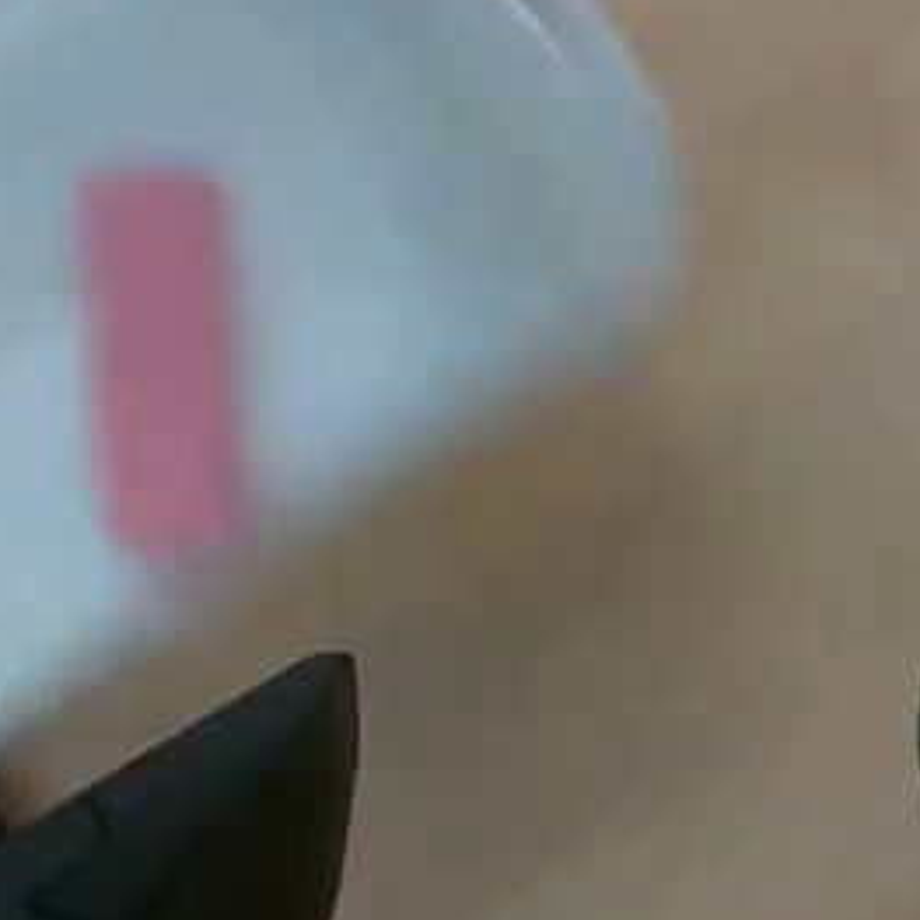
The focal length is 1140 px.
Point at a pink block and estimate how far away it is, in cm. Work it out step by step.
Location: (155, 211)
Edge pixels: (148, 170), (180, 557)
Span in pixels = sqrt((180 - 148)**2 + (557 - 170)**2) = 388 px
Actual span ~ 8.2 cm
Distance = focal length * actual span / span in pixels = 1140 * 8.2 / 388 = 24.1 cm
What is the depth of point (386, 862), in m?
0.25
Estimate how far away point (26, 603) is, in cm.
24.7
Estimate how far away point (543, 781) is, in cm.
24.9
